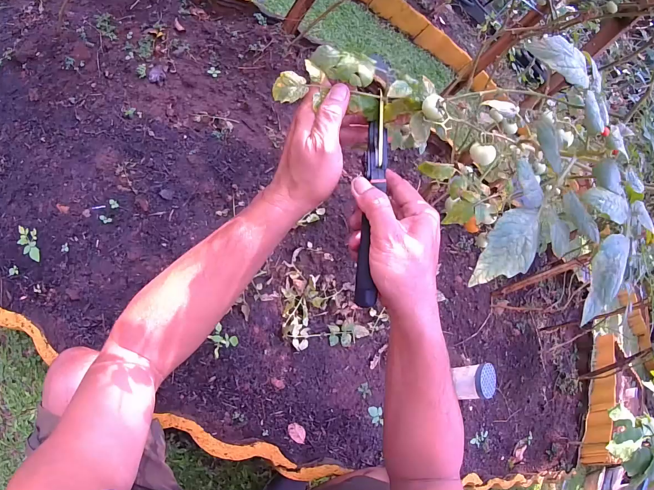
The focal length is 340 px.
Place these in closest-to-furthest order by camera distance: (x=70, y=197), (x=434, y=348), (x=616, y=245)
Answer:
(x=616, y=245) < (x=434, y=348) < (x=70, y=197)

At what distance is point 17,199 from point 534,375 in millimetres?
1670

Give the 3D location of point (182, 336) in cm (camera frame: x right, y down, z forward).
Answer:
(-14.3, 9.3, 31.1)

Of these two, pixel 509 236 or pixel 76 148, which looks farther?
pixel 76 148

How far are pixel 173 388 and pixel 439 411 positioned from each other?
0.46m

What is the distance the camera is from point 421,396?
0.979 feet

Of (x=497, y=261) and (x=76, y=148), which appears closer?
(x=497, y=261)

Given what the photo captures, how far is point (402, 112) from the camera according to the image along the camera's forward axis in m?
0.29

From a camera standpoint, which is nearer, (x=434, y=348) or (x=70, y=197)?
(x=434, y=348)

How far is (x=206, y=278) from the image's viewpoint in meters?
0.30

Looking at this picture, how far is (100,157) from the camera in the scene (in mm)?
567

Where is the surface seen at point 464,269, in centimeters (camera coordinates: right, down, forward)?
(43.9, 8.0, 103.2)

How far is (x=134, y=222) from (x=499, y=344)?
4.000 ft

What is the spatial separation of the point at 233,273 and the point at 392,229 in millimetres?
151

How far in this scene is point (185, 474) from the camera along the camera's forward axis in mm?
588

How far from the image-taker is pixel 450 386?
0.30 meters

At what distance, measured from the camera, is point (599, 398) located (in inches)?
65.44

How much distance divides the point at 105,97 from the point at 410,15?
4.734ft

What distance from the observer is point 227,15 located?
2.695 ft

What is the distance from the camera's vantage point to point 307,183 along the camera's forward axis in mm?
293

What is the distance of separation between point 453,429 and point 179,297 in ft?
1.01

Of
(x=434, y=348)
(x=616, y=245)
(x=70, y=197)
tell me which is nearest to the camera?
(x=616, y=245)

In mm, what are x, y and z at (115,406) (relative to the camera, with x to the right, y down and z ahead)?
(-170, 135, 218)
